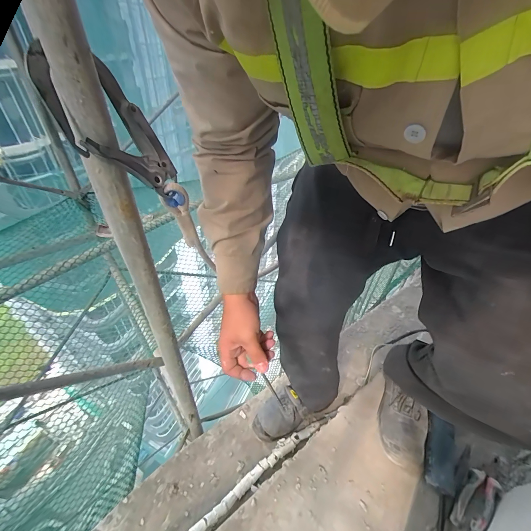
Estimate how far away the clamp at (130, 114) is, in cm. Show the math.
Edges: (37, 39), (158, 193)
Actual span ≈ 24.6 cm
Apparent span = sqrt((158 - 37)^2 + (193 - 39)^2) = 196 px
Focal length ≈ 270 px
Depth = focal length * actual span / apparent span = 270 * 24.6 / 196 = 33.9 cm
